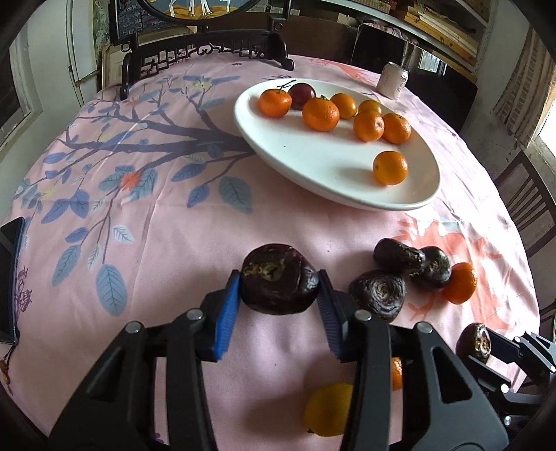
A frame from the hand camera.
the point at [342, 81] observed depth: 403 mm
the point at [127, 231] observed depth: 143 mm
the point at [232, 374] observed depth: 102 mm
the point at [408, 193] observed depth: 196 mm
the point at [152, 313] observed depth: 113 mm
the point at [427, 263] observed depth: 141 mm
